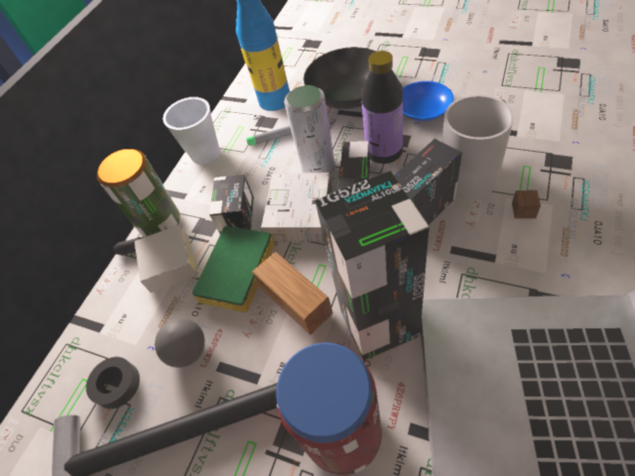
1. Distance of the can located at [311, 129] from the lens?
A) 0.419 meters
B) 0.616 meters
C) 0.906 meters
B)
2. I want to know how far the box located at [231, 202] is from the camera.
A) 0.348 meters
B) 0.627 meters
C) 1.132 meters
B)
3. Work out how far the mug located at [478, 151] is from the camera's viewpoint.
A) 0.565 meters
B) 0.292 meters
A)
